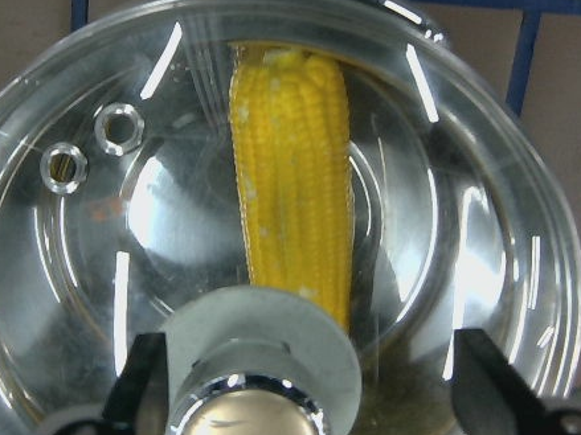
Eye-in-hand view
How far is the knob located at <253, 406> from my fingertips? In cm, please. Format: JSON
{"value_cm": 2.2}
